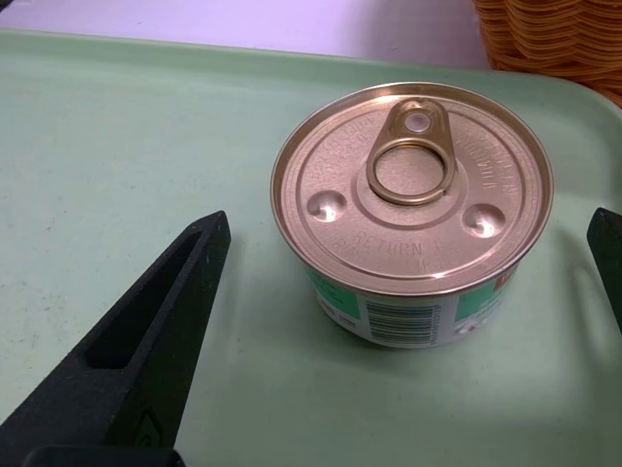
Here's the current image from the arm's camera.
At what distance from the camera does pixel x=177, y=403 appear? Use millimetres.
Approximately 96 millimetres.
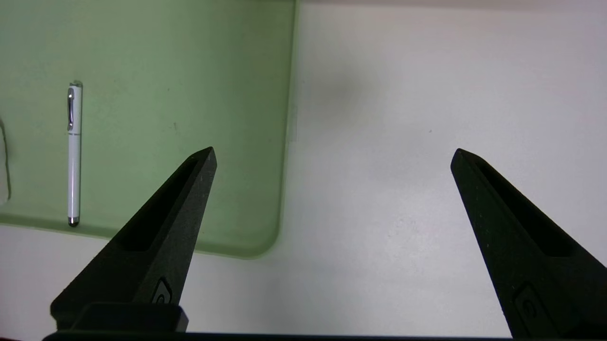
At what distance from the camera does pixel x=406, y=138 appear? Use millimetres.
Approximately 270 millimetres.
